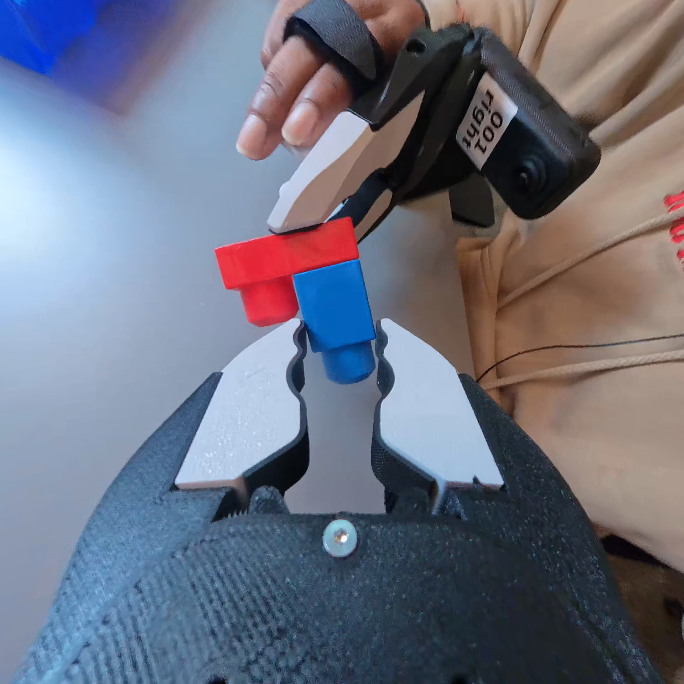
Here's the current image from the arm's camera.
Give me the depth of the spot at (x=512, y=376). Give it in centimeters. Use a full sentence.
From the viewpoint of this photo, the spot at (x=512, y=376) is 26.1 centimetres away.
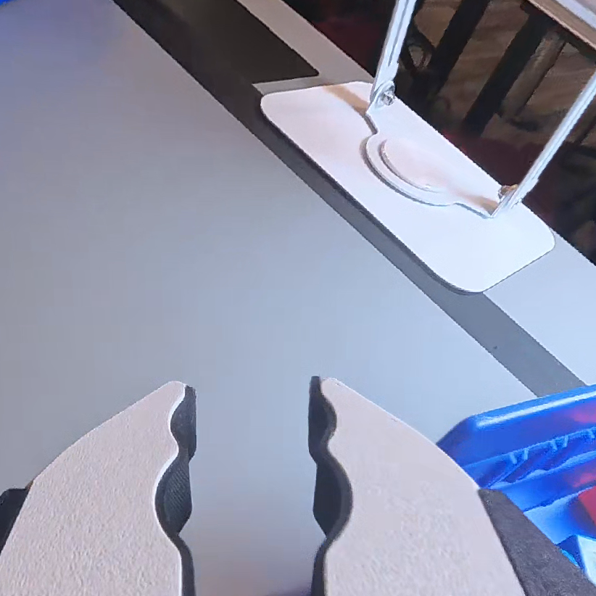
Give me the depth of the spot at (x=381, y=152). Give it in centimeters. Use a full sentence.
From the viewpoint of this photo, the spot at (x=381, y=152) is 48.6 centimetres away.
